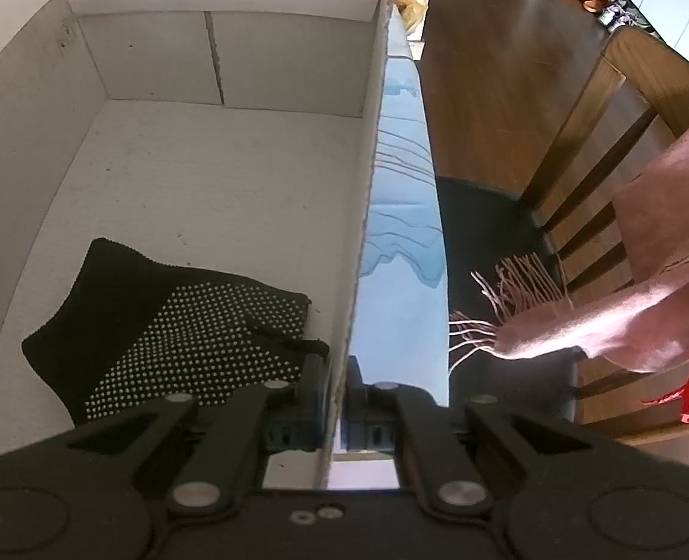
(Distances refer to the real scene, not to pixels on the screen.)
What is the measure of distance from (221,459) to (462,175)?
1253 mm

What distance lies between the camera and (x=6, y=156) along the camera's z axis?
0.201 m

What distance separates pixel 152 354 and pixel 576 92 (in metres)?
1.778

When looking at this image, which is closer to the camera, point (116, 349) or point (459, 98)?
point (116, 349)

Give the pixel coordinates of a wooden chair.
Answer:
(637, 107)

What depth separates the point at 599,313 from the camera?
432 millimetres

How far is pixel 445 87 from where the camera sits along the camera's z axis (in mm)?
1394

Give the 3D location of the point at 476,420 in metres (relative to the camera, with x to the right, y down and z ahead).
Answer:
(0.025, 0.027, 0.081)

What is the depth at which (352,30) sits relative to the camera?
9.16 inches

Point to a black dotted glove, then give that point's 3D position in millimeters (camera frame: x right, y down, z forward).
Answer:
(178, 325), at (-80, 22, 208)

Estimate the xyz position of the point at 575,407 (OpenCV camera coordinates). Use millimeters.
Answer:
(316, 177, 543)

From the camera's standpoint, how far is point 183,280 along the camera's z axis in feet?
0.724

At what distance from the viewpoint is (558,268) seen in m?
0.617

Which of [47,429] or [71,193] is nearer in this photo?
[47,429]

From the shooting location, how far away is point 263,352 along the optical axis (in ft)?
0.675

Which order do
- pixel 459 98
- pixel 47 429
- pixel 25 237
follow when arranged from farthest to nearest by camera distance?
pixel 459 98 → pixel 25 237 → pixel 47 429

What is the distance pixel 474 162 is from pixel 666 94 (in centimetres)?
88.3

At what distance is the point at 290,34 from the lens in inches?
9.39

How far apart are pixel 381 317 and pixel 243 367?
7.9 centimetres
